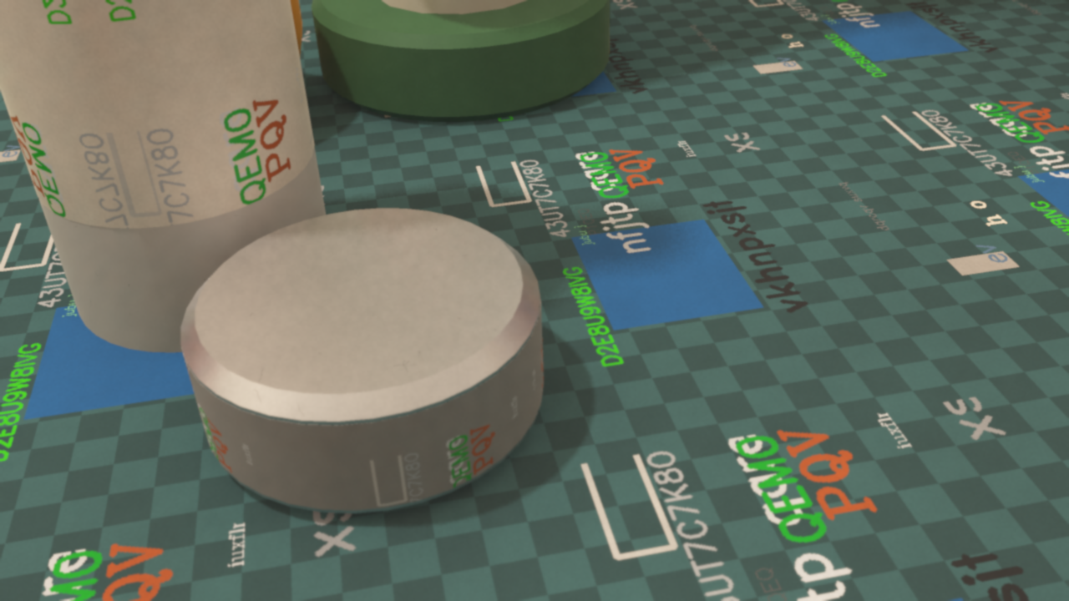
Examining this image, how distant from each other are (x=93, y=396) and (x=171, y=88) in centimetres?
8.5

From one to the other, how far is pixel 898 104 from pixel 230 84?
262mm

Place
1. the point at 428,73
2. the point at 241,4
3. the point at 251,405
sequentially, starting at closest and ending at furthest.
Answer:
the point at 251,405 < the point at 241,4 < the point at 428,73

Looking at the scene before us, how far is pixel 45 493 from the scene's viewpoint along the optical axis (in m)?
0.244

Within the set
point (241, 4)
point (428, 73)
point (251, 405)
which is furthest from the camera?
point (428, 73)

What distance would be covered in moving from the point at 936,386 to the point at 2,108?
0.372m

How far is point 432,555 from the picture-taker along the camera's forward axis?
225 millimetres

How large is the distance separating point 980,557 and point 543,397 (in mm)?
107

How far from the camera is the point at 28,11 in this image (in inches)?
9.19

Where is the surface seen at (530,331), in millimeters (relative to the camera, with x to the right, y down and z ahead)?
(-1, 7, 238)

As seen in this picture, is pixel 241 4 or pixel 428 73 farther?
pixel 428 73

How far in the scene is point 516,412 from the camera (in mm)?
240

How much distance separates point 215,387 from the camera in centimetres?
22.4

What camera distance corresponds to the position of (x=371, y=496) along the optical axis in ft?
0.746

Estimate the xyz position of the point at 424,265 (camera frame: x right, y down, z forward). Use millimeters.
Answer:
(-27, -9, 255)

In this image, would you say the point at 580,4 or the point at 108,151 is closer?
the point at 108,151

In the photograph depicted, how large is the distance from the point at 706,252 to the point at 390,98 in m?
0.147

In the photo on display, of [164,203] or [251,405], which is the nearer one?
[251,405]

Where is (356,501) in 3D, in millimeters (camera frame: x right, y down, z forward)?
(-39, 44, 228)

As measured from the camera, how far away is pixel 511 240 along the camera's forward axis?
0.330 meters

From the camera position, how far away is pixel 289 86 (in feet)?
0.899

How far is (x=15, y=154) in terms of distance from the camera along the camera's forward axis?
39.1cm

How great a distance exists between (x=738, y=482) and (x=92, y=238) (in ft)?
0.570
